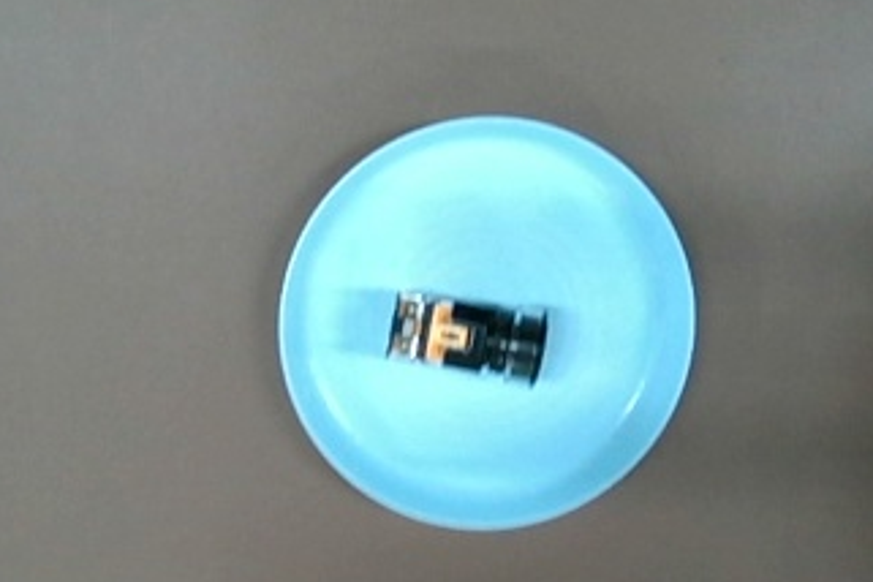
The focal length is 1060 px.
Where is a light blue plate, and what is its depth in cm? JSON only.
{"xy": [493, 208], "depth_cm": 47.3}
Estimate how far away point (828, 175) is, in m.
0.479
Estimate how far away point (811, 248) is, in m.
0.487
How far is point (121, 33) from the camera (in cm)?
45.6
